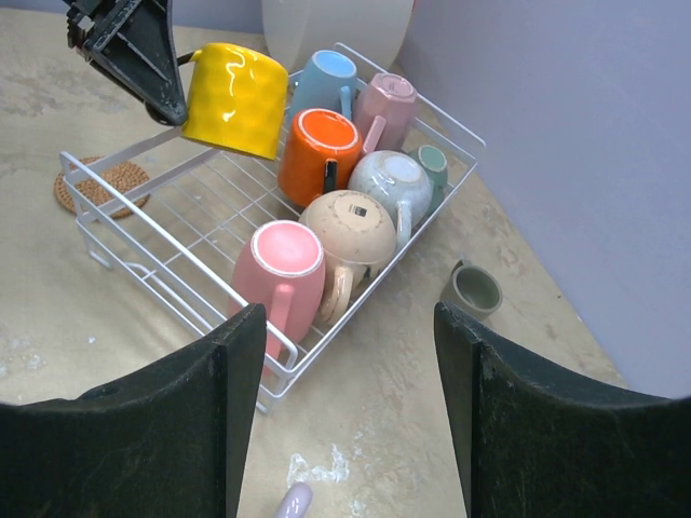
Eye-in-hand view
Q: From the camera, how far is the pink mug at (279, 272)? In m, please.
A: ~0.319m
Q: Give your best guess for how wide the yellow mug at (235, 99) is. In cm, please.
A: ~8.2cm
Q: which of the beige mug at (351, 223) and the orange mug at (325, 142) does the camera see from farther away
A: The orange mug
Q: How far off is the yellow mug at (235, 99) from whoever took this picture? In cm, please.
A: ~35.9cm
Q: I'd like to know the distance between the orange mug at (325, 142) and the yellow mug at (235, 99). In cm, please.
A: ~12.1cm
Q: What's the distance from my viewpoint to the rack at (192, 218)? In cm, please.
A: ~50.9cm
